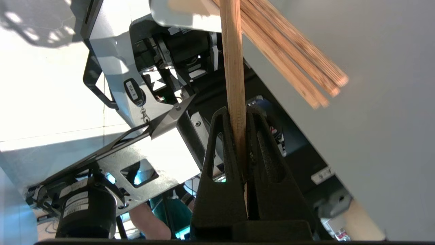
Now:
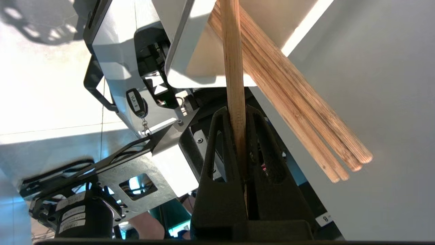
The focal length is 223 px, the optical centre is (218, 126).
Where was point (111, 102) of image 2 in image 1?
[111, 99]
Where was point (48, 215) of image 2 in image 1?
[52, 203]
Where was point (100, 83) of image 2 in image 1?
[99, 80]
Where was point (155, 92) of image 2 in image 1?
[154, 88]
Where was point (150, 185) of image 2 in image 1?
[151, 172]
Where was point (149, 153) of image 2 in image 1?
[148, 137]
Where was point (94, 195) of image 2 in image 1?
[96, 181]
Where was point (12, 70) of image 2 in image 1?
[14, 74]
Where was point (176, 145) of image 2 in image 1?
[175, 128]
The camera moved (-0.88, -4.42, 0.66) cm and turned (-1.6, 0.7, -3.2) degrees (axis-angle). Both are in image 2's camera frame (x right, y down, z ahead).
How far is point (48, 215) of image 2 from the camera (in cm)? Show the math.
Match in image 1: (52, 203)
Lens distortion: small
With the camera's turn undone = (52, 203) rotated by (1.6, -0.7, 3.2) degrees = (45, 187)
Parallax in y = 187 - 215 = -28 px
Pixels from centre = 187 - 126 = 61 px
Depth = (focal length · move down - pixels from centre · move ahead) / parallax = (223 · (-4.42) - 61 · 0.66) / (-28) = (-985.66 - 40.26) / (-28) = -1025.92 / (-28) = 36.6 cm
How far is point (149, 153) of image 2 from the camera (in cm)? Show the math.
Match in image 1: (148, 137)
Lens distortion: small
With the camera's turn undone = (148, 137) rotated by (1.6, -0.7, 3.2) degrees = (145, 127)
Parallax in y = 127 - 153 = -26 px
Pixels from centre = 127 - 126 = 1 px
Depth = (focal length · move down - pixels from centre · move ahead) / parallax = (223 · (-4.42) - 1 · 0.66) / (-26) = (-985.66 - 0.66) / (-26) = -986.32 / (-26) = 37.9 cm
